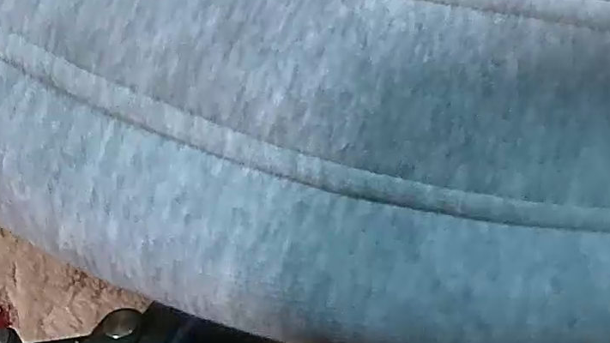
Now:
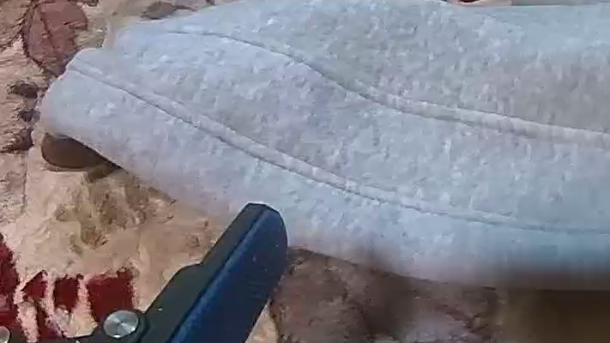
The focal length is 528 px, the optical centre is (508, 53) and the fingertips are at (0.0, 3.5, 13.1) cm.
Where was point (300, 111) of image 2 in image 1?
[204, 9]
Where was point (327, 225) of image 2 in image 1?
[255, 277]
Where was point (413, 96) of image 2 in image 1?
out of view
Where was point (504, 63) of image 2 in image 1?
out of view
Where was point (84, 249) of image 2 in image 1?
out of view
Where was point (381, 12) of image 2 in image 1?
out of view
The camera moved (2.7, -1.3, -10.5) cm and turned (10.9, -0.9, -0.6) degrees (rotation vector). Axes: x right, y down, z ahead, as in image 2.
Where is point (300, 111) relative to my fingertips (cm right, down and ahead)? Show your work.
Same point in image 1: (204, 9)
Lens distortion: large, but it mostly cancels out here
Without the rotation = (204, 9) rotated by (-10.9, 0.9, 0.6) degrees = (214, 107)
Parallax in x = 214 - 300 = -86 px
Pixels from centre = 214 - 508 = -294 px
Depth = (focal length × move right - pixels from centre × move ahead) / parallax = (528 × 2.7 - (-294) × (-10.5)) / (-86) = (1425.6 - 3087) / (-86) = -1661.4 / (-86) = 19.3 cm
Right of the camera ≈ -8.0 cm
Down from the camera ≈ 2.3 cm
Offset = (right, down, depth) - fingertips = (-8.0, 2.3, 19.3) - (0.0, 3.5, 13.1) = (-8.0, -1.2, 6.2) cm
Would closing now pinch that exact spot? no
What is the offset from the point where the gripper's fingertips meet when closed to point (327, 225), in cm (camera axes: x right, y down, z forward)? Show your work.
Same point in image 1: (255, 277)
Lens distortion: large, but it mostly cancels out here
Without the rotation = (255, 277) rotated by (-10.9, 0.9, 0.6) degrees = (235, 402)
Parallax in y = 402 - 225 = 177 px
Pixels from centre = 402 - 53 = 349 px
Depth = (focal length × move down - pixels from centre × move ahead) / parallax = (528 × (-1.3) - 349 × (-10.5)) / 177 = (-686.4 - (-3664.5)) / 177 = 2978.1 / 177 = 16.8 cm
Right of the camera ≈ -6.3 cm
Down from the camera ≈ 6.0 cm
Offset = (right, down, depth) - fingertips = (-6.3, 6.0, 16.8) - (0.0, 3.5, 13.1) = (-6.3, 2.5, 3.7) cm
Would closing now pinch that exact spot? no
